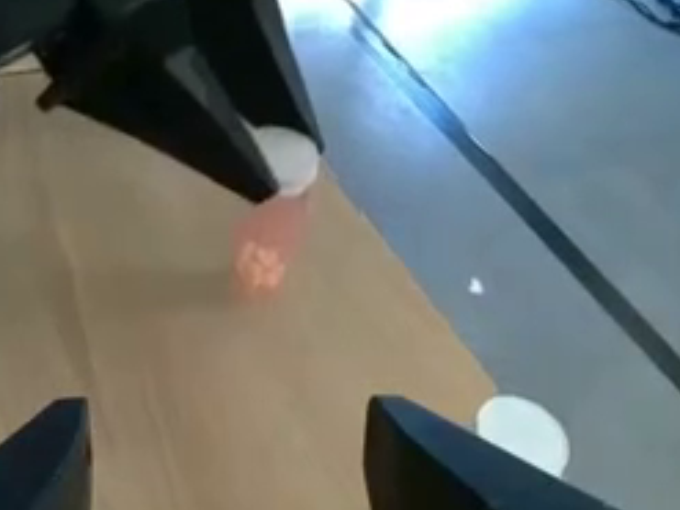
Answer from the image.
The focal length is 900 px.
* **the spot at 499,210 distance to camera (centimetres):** 211
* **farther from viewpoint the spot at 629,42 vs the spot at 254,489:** spot at 629,42
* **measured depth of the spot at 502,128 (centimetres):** 236
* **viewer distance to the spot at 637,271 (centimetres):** 209
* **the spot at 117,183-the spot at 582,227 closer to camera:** spot at 117,183
